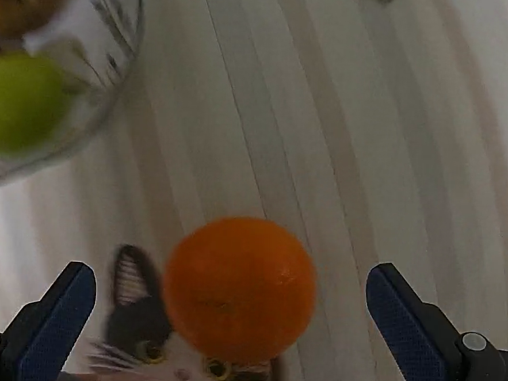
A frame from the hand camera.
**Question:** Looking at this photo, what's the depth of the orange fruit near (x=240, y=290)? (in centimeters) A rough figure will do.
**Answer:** 13 cm

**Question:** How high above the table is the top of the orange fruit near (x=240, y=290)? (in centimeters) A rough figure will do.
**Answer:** 5 cm

